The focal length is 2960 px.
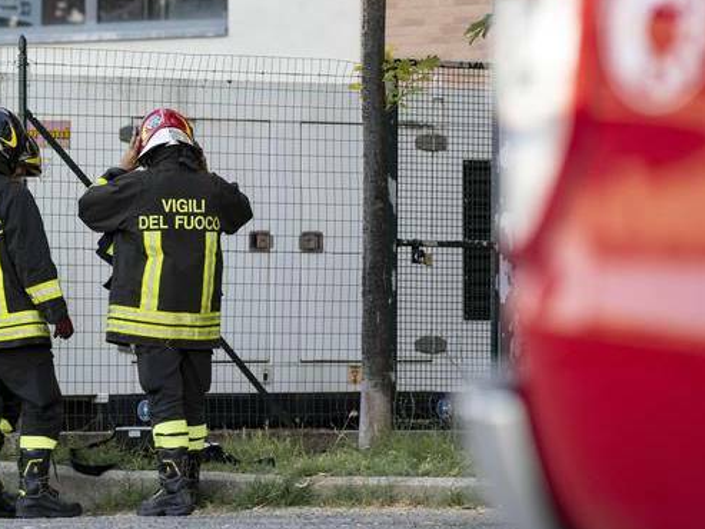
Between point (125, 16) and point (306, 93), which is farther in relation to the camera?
point (125, 16)

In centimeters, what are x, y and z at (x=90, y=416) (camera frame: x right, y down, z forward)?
(-163, 95, 1841)

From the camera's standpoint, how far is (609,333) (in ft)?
11.9

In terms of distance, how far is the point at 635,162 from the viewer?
3627mm

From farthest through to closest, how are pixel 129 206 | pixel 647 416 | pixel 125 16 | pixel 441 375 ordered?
pixel 125 16 → pixel 441 375 → pixel 129 206 → pixel 647 416

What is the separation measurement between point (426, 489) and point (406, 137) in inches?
190

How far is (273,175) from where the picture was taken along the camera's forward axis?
18933 mm

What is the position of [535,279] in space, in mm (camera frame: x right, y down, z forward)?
(240, 20, 3897)

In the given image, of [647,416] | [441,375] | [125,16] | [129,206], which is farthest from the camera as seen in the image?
[125,16]

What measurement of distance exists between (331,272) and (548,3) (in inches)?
595

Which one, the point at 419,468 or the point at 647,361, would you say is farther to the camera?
the point at 419,468

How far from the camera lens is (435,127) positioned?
61.9 ft

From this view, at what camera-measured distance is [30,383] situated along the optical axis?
14.6 metres

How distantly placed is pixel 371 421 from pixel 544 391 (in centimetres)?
1283

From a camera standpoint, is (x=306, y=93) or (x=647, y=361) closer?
(x=647, y=361)

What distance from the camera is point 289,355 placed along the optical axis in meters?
18.8

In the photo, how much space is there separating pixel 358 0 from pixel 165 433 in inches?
386

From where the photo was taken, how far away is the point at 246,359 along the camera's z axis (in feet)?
61.5

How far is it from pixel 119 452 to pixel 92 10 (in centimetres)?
946

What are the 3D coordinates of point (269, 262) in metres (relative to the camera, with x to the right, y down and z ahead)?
(-0.53, -0.01, 19.00)

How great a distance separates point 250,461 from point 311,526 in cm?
295

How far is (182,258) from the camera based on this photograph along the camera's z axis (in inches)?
564

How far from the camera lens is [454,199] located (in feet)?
62.5
